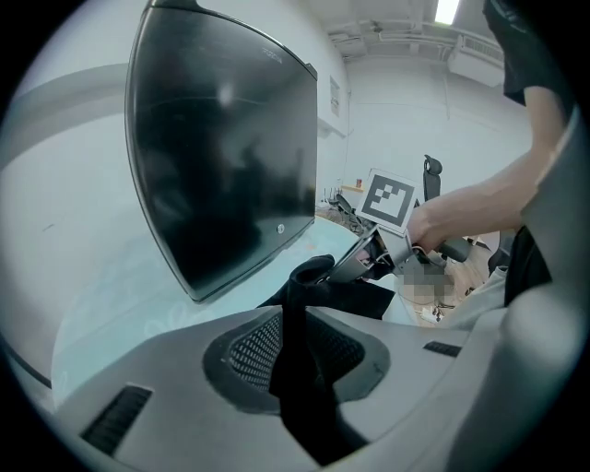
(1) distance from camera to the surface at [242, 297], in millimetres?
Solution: 237mm
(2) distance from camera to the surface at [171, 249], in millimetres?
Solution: 141mm
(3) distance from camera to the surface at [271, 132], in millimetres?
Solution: 207mm
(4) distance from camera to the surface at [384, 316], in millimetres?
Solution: 193mm
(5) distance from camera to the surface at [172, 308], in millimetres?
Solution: 198mm
